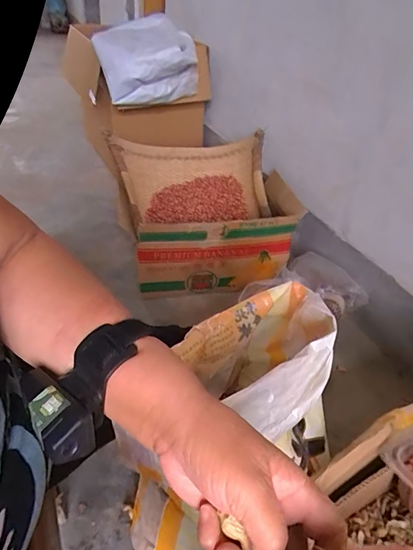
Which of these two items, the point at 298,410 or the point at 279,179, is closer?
the point at 298,410

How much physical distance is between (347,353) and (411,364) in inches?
5.85

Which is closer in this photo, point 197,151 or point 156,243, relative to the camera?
point 156,243

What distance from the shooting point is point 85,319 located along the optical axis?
0.30 m

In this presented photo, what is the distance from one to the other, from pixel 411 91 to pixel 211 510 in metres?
0.96

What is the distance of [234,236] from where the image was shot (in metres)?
1.09

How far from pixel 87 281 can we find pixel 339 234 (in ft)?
3.11

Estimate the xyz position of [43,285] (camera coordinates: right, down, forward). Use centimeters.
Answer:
(-12.7, 0.8, 31.4)

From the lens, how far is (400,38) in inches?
33.27

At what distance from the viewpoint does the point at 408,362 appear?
98.3 cm

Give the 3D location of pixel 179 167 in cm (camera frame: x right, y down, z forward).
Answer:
(-9.3, -36.7, 137.9)

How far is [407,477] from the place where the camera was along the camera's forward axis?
1.895 feet

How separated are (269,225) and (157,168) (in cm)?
48.3

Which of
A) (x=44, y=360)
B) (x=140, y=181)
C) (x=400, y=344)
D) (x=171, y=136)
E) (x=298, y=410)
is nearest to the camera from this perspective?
(x=44, y=360)

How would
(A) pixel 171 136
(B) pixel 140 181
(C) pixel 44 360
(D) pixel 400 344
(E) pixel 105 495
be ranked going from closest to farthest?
1. (C) pixel 44 360
2. (E) pixel 105 495
3. (D) pixel 400 344
4. (B) pixel 140 181
5. (A) pixel 171 136

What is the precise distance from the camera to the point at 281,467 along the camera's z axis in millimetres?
248

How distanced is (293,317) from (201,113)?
1.36 meters

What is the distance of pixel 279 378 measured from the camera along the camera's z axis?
1.484 feet

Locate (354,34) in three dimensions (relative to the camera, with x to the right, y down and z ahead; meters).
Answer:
(0.376, -0.612, 1.029)

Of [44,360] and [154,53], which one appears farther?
[154,53]

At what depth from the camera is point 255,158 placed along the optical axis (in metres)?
1.34

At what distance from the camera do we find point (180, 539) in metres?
0.60

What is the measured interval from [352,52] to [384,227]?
18.62 inches
